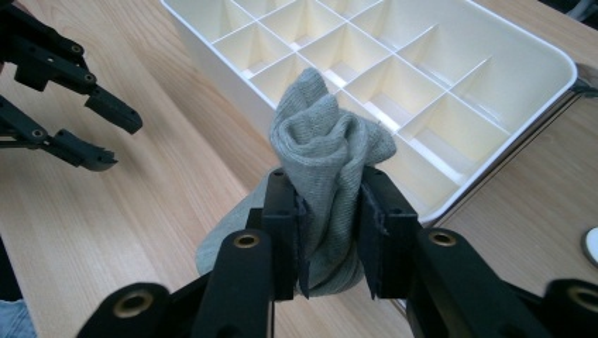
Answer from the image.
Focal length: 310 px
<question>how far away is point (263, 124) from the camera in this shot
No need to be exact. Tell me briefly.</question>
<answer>Close to 0.25 m.</answer>
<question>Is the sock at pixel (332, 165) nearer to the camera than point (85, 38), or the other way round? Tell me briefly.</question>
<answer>The sock at pixel (332, 165) is nearer the lens.</answer>
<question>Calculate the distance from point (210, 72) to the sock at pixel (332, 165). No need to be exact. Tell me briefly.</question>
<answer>Roughly 0.23 m in a straight line.</answer>
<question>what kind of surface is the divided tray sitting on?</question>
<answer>it's on a light wood-look tabletop.</answer>
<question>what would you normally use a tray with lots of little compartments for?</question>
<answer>sorting and storing small items</answer>
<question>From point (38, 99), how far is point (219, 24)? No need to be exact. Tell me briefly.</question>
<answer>Somewhere around 0.20 m.</answer>
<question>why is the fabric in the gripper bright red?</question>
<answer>it's not red, it's grayish green</answer>
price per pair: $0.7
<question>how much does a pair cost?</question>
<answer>a pair costs $0.7.</answer>
